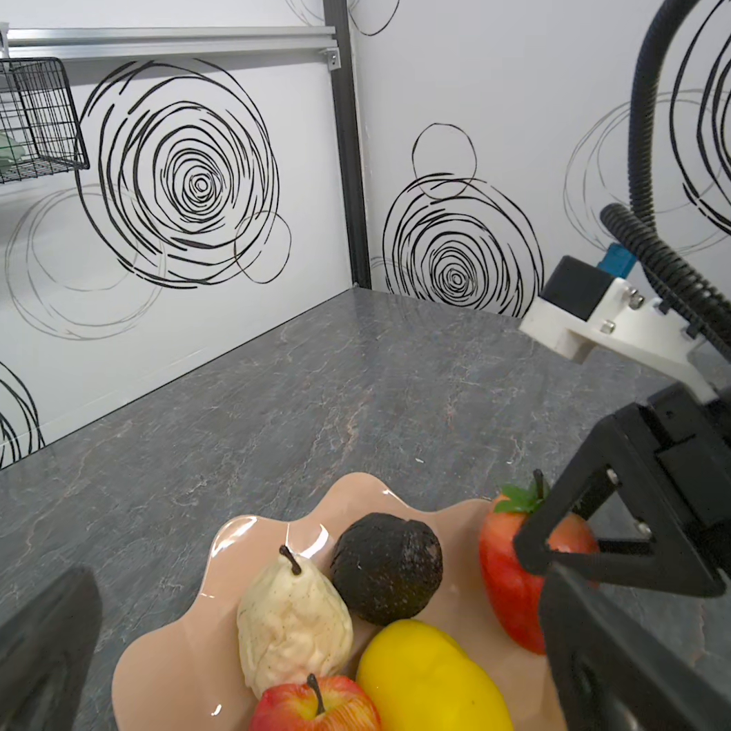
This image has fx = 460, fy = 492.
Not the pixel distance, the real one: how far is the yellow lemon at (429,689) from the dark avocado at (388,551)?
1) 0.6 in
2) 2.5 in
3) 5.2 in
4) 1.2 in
2)
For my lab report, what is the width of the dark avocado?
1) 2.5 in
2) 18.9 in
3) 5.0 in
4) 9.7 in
1)
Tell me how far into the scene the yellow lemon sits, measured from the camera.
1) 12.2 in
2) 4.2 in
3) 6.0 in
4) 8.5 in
4)
